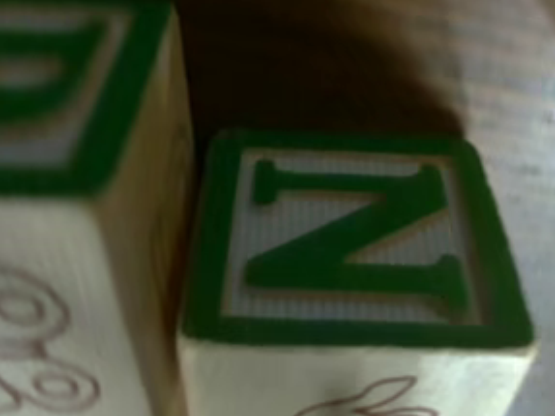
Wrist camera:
Roughly how far is the spot at pixel (8, 107) from the spot at pixel (234, 14) in the actual scene? No need to be exact. 25mm.
What's the range from the camera to the spot at pixel (323, 49)? No need to be exact. 64mm.
What is the direct line distance between the spot at pixel (267, 246) and the spot at pixel (323, 49)? No need to be exact. 22mm.
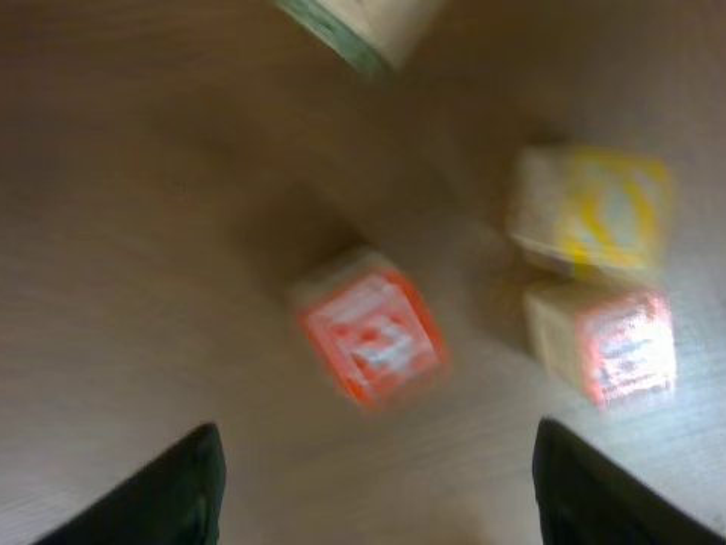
Roughly how far is the spot at pixel (58, 193) from the spot at pixel (360, 445) in the actual scene? No need to be exact. 125mm.
What's the range from the camera to the spot at pixel (58, 193)? No need to be exact. 144mm.
What is the direct line distance between the spot at pixel (44, 202) and the spot at pixel (577, 55)? No need to be exact. 170mm.
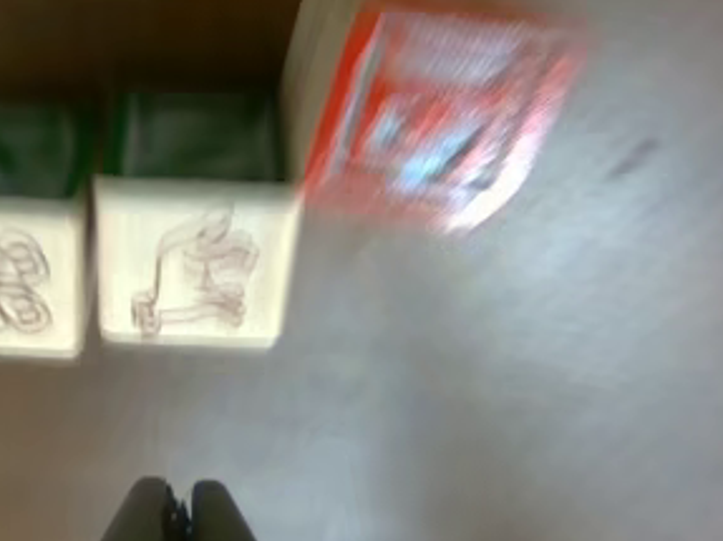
Roughly how far is the spot at pixel (243, 167) from the spot at pixel (716, 303) in the actual scene? No need to be exact. 114mm.
What's the range from the camera to the spot at pixel (563, 172)? No need to be exact. 159mm.
What is the direct line distance between the spot at pixel (563, 172) and the spot at pixel (8, 381)? No need to be exact. 122mm.
